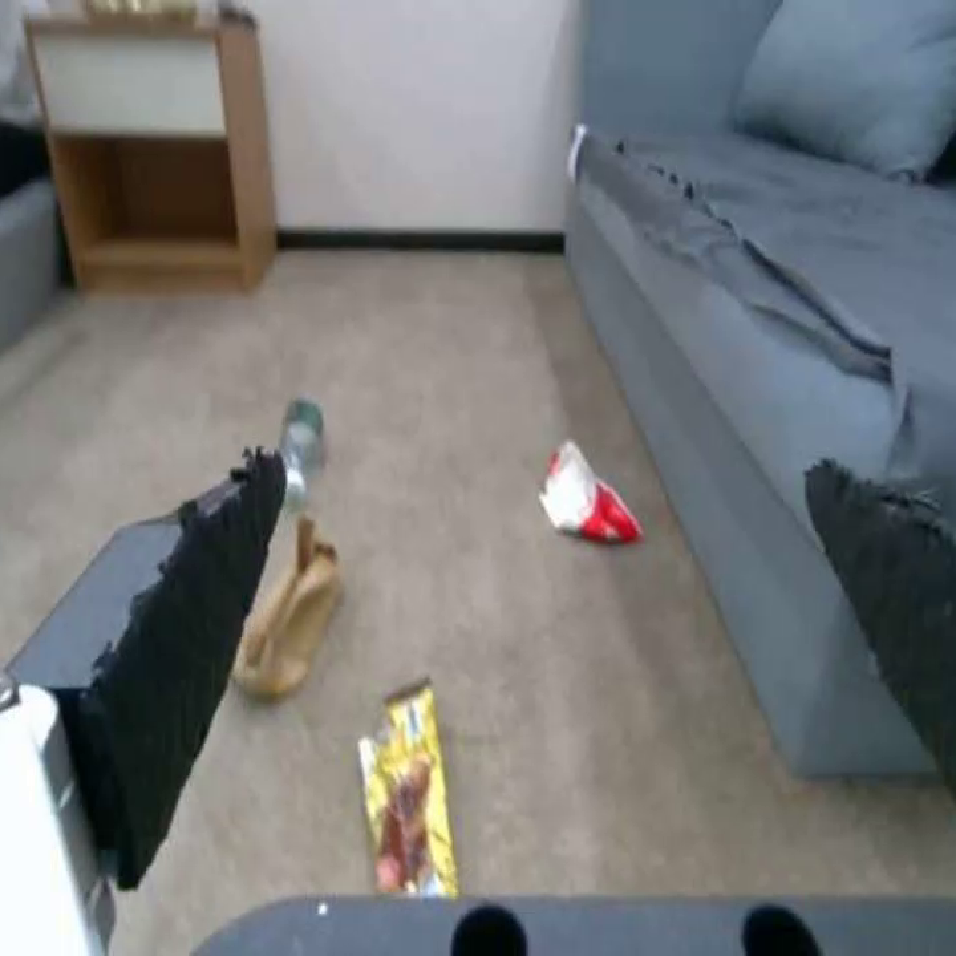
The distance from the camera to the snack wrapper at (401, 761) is 58.4cm.
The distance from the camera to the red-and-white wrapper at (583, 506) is 86.5cm.
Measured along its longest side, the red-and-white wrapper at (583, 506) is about 12.8cm.
